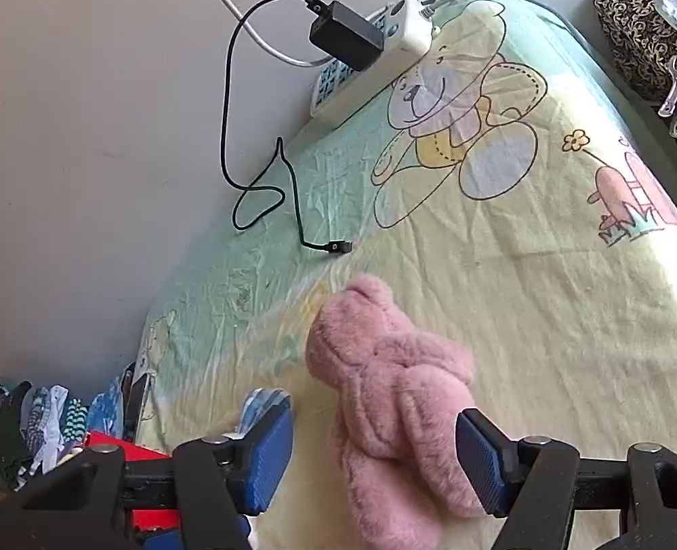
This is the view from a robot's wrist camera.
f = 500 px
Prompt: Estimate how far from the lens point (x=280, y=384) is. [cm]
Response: Approx. 41.4 cm.

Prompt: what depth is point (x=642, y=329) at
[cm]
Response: Approx. 19.1 cm.

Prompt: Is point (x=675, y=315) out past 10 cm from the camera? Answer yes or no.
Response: Yes.

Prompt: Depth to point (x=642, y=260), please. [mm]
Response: Approx. 205 mm.

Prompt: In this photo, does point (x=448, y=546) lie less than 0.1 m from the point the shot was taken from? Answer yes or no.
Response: No.

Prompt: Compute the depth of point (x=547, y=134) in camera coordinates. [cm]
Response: Approx. 28.8 cm.

